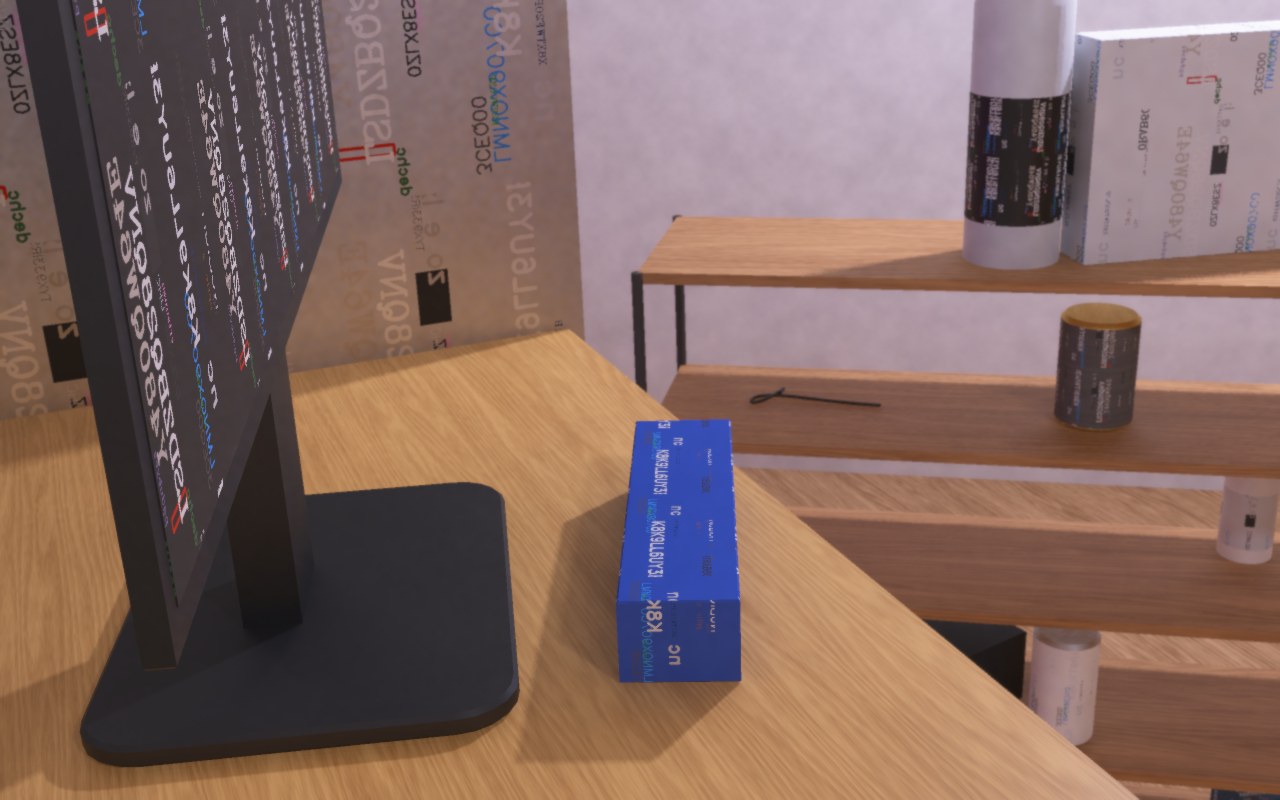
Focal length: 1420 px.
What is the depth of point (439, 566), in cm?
65.7
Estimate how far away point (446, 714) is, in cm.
54.4
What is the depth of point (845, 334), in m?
2.85
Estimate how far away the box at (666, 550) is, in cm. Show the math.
Physical size ≈ 4.9 cm
Endpoints: (622, 551), (737, 550)
Size in pixels = √((737 − 622)² + (551 − 550)²) = 115 px
Depth = focal length × physical size ÷ size in pixels = 1420 × 4.9 ÷ 115 = 60.5 cm
